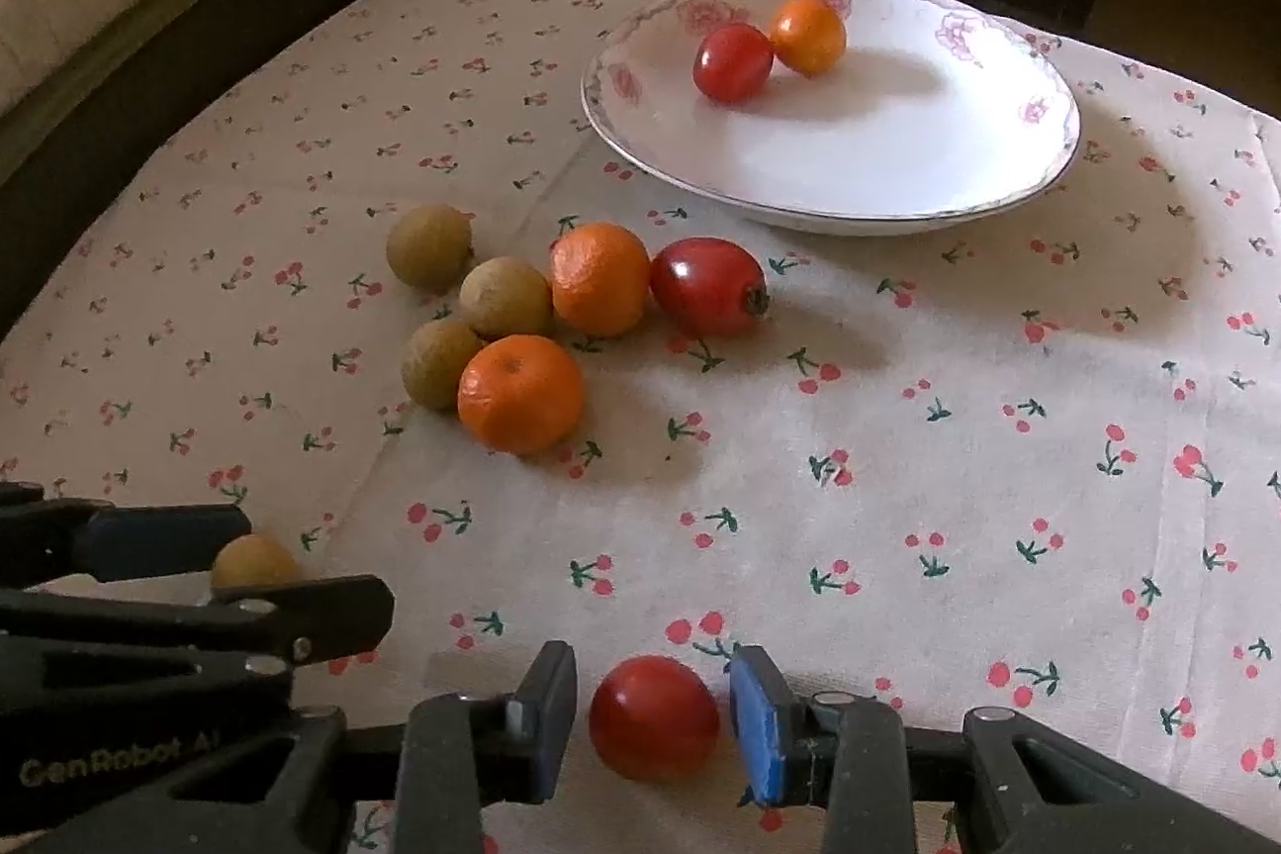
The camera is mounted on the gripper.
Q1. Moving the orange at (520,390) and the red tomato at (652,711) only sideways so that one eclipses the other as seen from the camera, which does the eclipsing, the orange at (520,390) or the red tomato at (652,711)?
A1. The red tomato.

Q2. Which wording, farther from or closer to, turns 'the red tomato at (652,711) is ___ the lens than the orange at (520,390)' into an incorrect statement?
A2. Farther from.

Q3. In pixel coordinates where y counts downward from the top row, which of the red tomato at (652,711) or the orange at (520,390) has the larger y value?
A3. The red tomato.

